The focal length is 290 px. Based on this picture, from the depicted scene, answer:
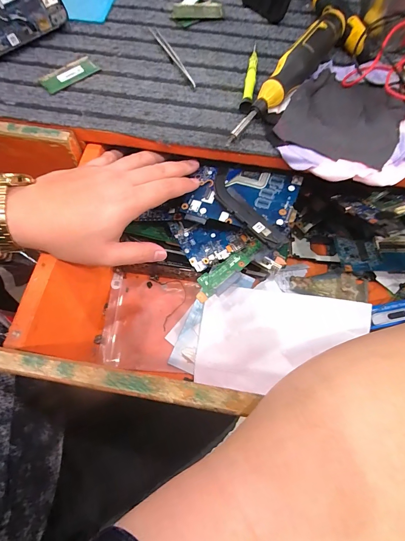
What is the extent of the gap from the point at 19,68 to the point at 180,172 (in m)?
0.254

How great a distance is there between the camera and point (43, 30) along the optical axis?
0.382 meters

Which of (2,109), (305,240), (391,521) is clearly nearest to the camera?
(391,521)

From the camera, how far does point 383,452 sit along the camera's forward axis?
13.4 cm

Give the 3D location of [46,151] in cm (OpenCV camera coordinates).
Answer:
(-17.9, -13.6, 33.4)

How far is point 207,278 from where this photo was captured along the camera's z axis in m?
0.349

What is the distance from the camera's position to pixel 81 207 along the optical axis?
10.21 inches

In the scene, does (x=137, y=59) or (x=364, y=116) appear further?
(x=137, y=59)

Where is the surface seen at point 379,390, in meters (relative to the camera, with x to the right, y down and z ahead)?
(0.094, 0.063, 0.155)

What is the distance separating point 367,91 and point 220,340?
34.7 centimetres

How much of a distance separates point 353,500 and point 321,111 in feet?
1.104

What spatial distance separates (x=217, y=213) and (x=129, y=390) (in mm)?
200

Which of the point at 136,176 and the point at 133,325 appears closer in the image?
the point at 136,176

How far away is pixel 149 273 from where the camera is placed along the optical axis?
445 millimetres

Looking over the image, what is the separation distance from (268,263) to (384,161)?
0.533ft

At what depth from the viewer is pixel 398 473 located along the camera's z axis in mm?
128

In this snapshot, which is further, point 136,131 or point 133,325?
point 133,325

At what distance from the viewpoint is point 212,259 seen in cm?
35.0

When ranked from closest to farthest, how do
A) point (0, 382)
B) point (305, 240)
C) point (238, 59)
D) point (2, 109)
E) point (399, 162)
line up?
point (0, 382) → point (399, 162) → point (2, 109) → point (238, 59) → point (305, 240)

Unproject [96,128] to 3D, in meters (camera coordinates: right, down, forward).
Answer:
(-0.118, -0.157, 0.324)

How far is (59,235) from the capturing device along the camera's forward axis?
26.1cm

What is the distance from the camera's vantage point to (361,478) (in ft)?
0.427

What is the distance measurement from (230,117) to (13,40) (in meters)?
0.296
